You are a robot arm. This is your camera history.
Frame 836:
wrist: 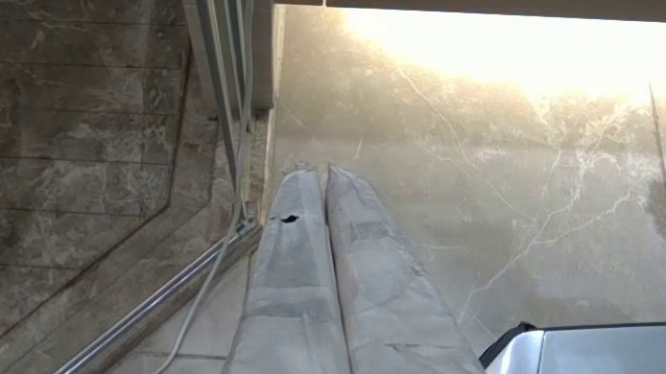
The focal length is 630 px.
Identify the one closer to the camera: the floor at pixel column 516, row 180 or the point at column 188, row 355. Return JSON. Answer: {"value": "point at column 188, row 355"}
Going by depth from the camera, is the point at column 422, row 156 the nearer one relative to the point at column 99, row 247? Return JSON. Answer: {"value": false}
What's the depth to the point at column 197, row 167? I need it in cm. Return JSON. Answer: {"value_cm": 75.5}
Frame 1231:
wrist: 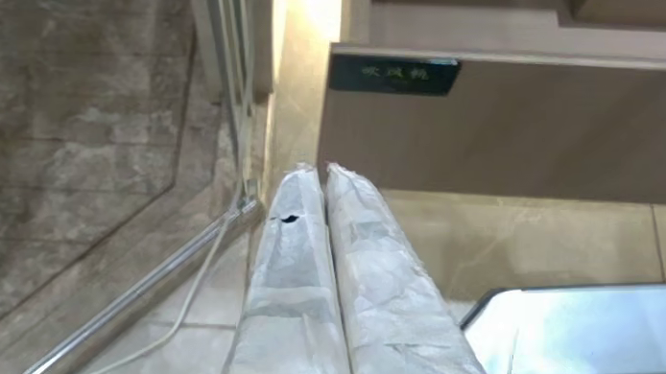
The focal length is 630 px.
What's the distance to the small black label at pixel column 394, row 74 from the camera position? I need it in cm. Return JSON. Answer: {"value_cm": 43.9}
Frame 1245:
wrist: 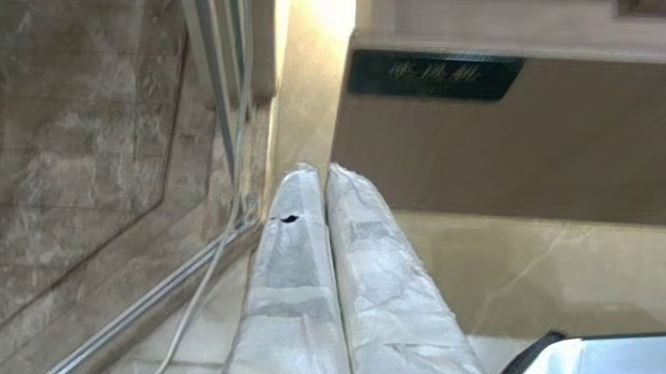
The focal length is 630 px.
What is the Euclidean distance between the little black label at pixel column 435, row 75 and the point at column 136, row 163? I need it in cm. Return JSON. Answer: {"value_cm": 44.3}
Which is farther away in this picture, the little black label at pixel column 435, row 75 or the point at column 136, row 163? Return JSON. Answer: {"value": "point at column 136, row 163"}
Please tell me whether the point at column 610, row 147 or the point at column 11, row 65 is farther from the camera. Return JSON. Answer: {"value": "point at column 11, row 65"}
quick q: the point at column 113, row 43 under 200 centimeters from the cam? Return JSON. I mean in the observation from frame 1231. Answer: {"value": true}
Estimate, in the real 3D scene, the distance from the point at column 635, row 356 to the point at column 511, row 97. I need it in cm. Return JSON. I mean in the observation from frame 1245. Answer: {"value_cm": 21.8}
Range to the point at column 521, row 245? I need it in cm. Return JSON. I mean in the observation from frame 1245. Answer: {"value_cm": 69.6}
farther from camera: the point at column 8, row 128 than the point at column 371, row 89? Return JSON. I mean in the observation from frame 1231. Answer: {"value": true}
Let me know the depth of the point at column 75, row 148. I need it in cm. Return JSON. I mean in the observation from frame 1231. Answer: {"value_cm": 77.1}
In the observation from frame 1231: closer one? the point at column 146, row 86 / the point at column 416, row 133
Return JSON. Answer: {"value": "point at column 416, row 133"}
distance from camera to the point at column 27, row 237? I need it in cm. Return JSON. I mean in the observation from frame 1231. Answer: {"value_cm": 71.2}
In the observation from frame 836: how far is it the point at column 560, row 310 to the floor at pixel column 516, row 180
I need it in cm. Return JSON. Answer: {"value_cm": 17.3}
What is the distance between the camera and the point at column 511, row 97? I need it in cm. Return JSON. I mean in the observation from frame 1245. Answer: {"value_cm": 36.8}
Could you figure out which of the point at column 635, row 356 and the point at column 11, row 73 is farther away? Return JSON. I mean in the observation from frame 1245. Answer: {"value": "point at column 11, row 73"}
